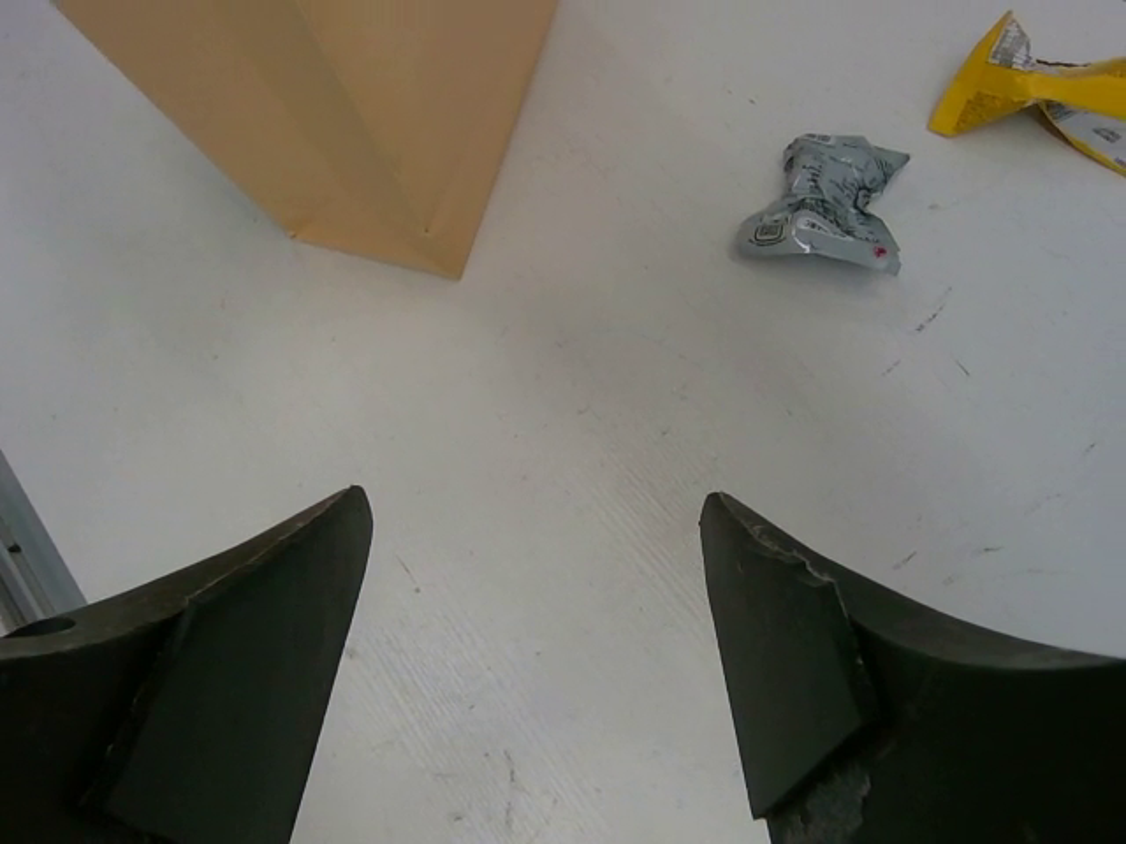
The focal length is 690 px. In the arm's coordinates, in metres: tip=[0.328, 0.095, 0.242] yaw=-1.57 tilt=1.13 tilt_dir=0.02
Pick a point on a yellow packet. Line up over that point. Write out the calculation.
Yellow packet: pixel (998, 80)
Where the gripper would land: (570, 563)
Gap right in the picture ≈ 0.234 m
Gap up in the picture ≈ 0.256 m
Picture right, in the arm's axes = (cos(yaw), sin(yaw)) = (cos(-1.57), sin(-1.57)) = (0.001, -1.000)
Picture up, in the arm's axes = (-sin(yaw), cos(yaw)) = (1.000, 0.001)
Move = gap right × picture right + gap up × picture up = 0.234 × (0.001, -1.000) + 0.256 × (1.000, 0.001) = (0.256, -0.234) m
Goal = tip + move = (0.328, 0.095) + (0.256, -0.234) = (0.584, -0.139) m
Distance to move = √(0.256² + (-0.234)²) = 0.347 m
Lined up before moving (within 0.02 m)? 0.347 ≥ 0.02, so no
